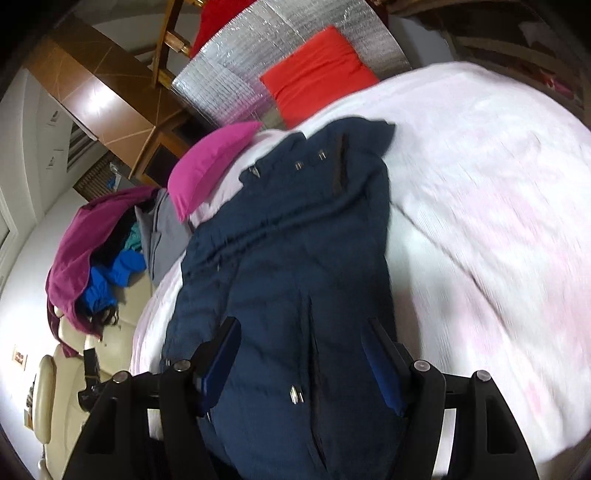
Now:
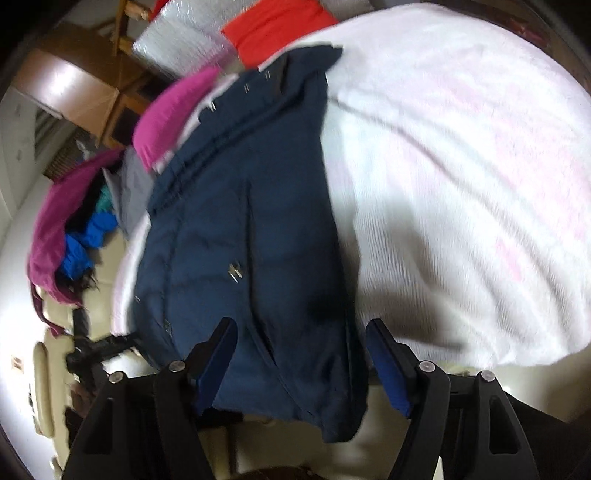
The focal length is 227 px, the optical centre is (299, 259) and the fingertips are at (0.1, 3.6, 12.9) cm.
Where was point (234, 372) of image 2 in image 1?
[275, 467]
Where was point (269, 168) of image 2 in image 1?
[333, 290]
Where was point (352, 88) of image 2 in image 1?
[415, 190]
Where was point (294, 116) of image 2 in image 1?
[359, 224]
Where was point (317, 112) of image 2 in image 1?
[383, 225]
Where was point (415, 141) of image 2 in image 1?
[483, 289]
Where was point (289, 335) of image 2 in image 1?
[345, 454]
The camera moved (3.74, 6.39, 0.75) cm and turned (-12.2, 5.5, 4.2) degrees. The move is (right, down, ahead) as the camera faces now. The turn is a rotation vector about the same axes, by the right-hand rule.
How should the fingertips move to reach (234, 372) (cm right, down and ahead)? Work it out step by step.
Match in image 1: (275, 467)
Lens distortion: too large to triangulate
Depth ≈ 16.9 cm
Right of the camera ≈ -5.5 cm
Down from the camera ≈ 9.5 cm
From the fingertips = (right, down, depth) - fingertips = (-5.5, 9.5, 16.9) - (0.1, 3.6, 12.9) = (-5.6, 5.9, 4.0) cm
Would the fingertips close on that exact spot? no
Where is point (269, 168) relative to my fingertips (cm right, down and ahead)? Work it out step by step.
Match in image 1: (333, 290)
Lens distortion: too large to triangulate
Depth ≈ 19.0 cm
Right of the camera ≈ -2.7 cm
Down from the camera ≈ -8.1 cm
From the fingertips = (right, down, depth) - fingertips = (-2.7, -8.1, 19.0) - (0.1, 3.6, 12.9) = (-2.8, -11.7, 6.1) cm
Would the fingertips close on that exact spot? no
